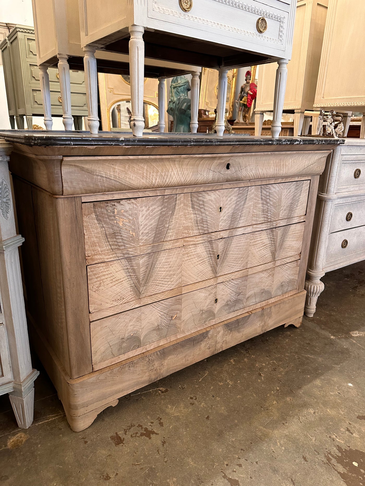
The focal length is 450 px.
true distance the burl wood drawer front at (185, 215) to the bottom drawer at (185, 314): 0.41 m
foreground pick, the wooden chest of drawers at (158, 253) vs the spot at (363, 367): the wooden chest of drawers at (158, 253)
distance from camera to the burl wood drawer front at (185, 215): 1.67 m
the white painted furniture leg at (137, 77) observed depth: 1.56 m
